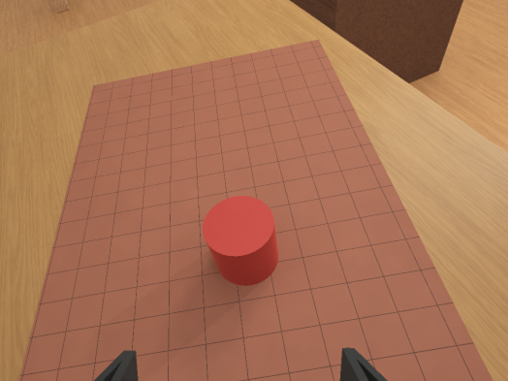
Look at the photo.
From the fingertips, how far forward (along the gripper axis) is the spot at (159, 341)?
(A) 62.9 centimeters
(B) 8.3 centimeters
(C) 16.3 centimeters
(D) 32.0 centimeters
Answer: (C)
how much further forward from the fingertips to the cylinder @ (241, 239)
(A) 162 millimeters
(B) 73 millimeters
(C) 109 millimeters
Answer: (A)
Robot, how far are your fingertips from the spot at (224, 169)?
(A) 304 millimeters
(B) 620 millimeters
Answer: (A)
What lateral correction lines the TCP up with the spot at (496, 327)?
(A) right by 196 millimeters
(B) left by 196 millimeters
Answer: (A)
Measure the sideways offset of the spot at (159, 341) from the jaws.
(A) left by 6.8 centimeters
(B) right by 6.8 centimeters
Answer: (A)
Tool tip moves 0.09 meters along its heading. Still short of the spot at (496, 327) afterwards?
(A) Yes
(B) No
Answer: (A)
